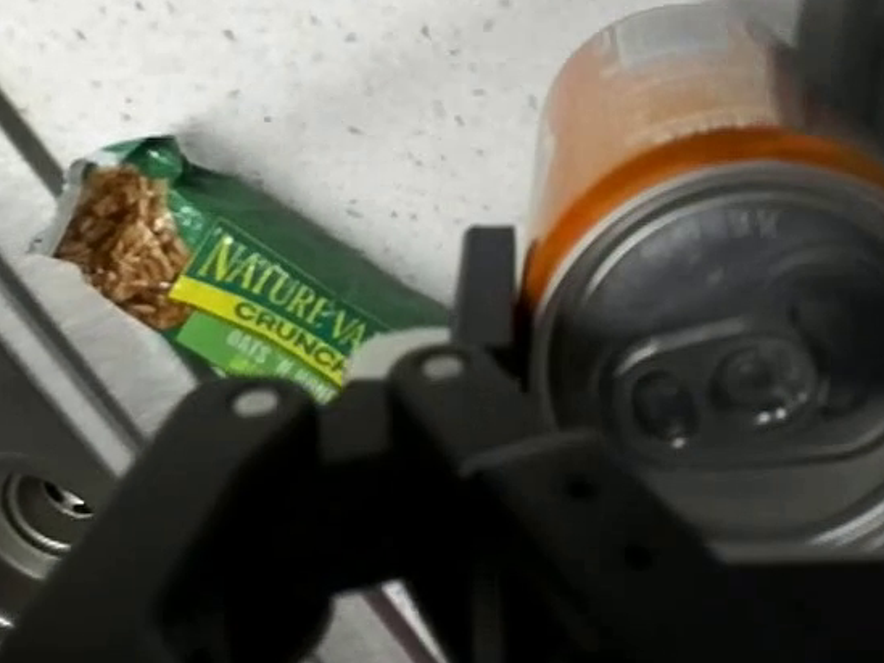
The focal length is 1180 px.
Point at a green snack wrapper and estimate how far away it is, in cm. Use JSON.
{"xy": [227, 272], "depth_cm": 27.0}
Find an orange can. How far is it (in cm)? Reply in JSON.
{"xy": [749, 288], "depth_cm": 14.0}
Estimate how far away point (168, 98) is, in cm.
28.3
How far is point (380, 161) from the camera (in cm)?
28.4
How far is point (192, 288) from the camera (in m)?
0.272
